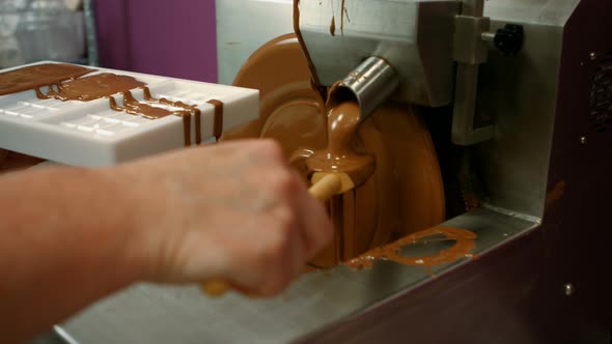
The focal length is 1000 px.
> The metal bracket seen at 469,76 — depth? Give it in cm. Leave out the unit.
136.2
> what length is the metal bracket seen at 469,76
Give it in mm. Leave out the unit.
190
